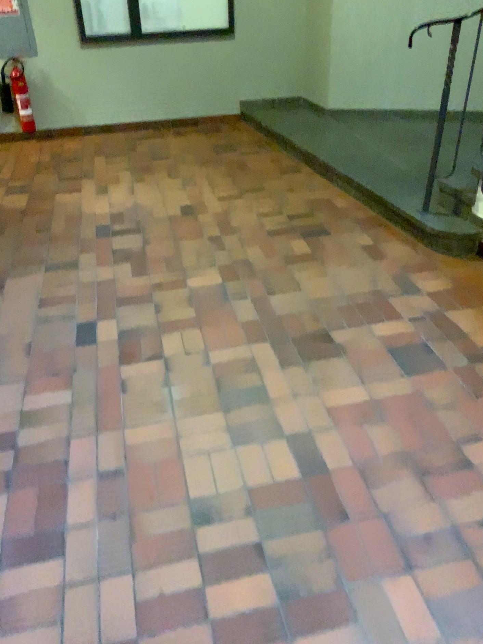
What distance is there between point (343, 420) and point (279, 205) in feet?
7.01

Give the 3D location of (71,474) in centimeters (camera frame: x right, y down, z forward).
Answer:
(-60, 54, 194)

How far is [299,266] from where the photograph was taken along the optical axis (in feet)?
10.4

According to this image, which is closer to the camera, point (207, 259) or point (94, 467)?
point (94, 467)

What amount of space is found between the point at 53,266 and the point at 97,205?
3.02 ft

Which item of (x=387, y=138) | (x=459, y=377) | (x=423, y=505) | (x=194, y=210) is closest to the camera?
(x=423, y=505)

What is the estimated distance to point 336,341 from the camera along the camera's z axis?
2.57 m

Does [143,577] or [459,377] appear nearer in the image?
[143,577]

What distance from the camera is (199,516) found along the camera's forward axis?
179cm

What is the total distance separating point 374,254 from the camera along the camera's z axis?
3253mm

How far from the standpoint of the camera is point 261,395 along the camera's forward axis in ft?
7.46

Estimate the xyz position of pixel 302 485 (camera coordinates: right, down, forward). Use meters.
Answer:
(0.21, 0.56, 1.89)

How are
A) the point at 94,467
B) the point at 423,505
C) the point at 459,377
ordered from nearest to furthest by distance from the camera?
the point at 423,505 < the point at 94,467 < the point at 459,377

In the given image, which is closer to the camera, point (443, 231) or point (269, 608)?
point (269, 608)

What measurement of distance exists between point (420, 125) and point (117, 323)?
3.38 meters

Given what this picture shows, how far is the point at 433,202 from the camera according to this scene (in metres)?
3.39

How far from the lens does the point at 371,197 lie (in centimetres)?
385

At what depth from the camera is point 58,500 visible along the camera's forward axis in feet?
6.08

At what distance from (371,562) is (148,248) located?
2313mm

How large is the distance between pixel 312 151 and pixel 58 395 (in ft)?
10.3

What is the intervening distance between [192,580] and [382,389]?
3.59ft

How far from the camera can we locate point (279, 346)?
2.55m

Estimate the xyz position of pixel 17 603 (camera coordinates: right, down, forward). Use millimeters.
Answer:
(-641, 804, 1573)
